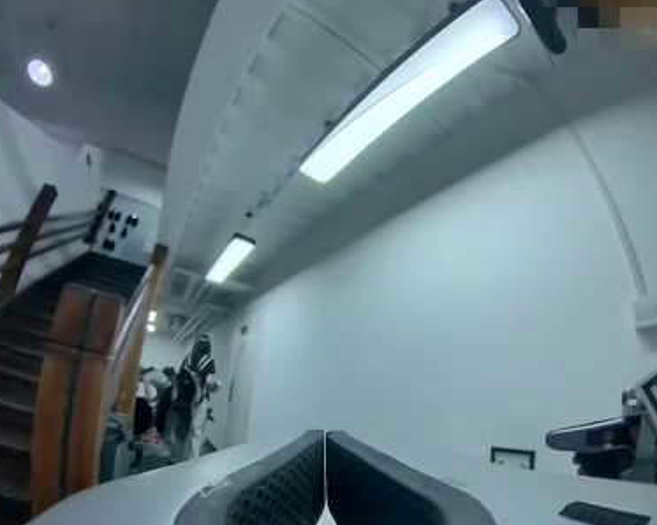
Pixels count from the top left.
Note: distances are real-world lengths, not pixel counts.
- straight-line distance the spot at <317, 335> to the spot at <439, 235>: 1.10 meters
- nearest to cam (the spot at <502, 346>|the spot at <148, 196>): the spot at <502, 346>
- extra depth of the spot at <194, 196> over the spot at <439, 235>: 0.83 meters
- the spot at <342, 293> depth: 1.84 meters
